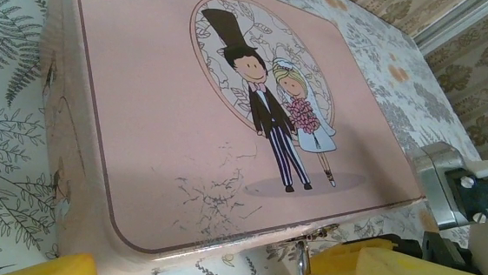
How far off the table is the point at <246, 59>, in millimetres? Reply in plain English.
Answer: Its height is 86 mm.
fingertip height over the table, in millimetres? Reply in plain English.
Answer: I'd estimate 117 mm.
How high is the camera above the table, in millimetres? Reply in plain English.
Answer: It's 197 mm up.
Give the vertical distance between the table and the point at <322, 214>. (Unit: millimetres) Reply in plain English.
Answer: It's 85 mm up.
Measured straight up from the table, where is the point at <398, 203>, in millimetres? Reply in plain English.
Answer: Its height is 85 mm.
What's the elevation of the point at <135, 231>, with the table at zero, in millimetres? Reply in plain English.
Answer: Its height is 86 mm.
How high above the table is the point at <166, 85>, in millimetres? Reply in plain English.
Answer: It's 86 mm up.
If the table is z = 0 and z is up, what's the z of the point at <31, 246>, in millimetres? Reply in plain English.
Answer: Its height is 0 mm.
